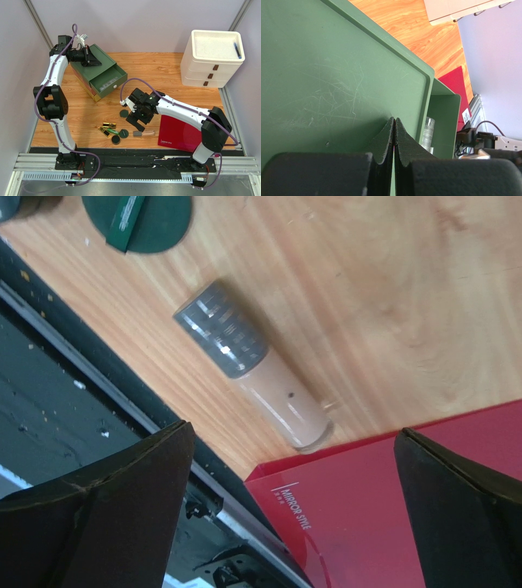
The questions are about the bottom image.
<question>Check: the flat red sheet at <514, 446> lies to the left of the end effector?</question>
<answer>Nope.</answer>
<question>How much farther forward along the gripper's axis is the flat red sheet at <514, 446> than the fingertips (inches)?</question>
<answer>The flat red sheet at <514, 446>: 1.9 in.</answer>
